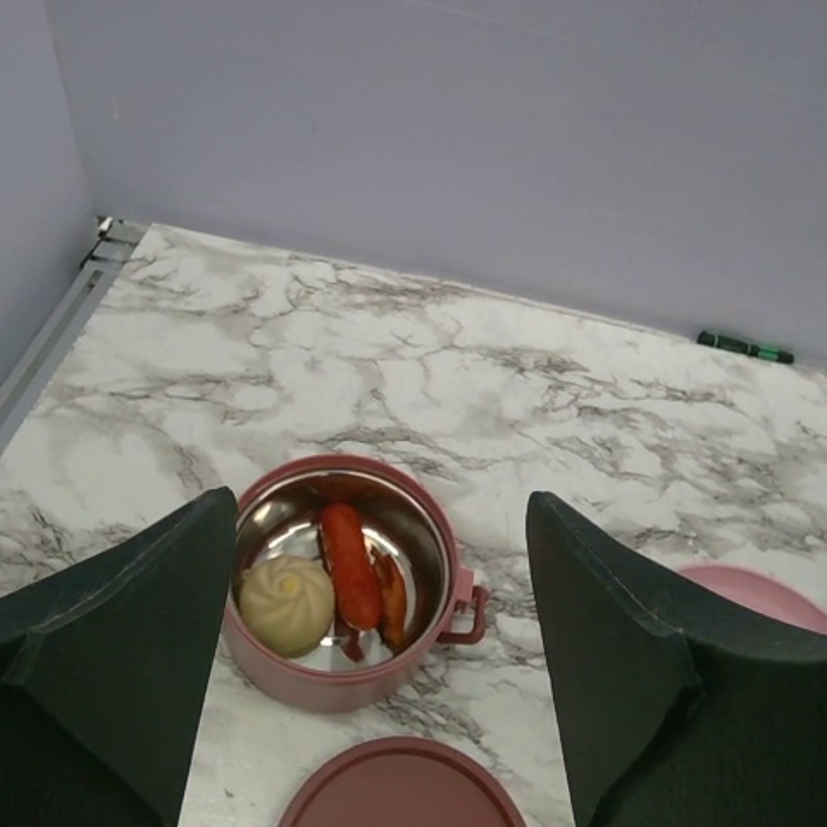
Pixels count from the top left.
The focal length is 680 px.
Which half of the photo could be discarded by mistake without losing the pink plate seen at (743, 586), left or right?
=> left
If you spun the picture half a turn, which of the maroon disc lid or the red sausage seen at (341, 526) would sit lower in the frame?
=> the red sausage
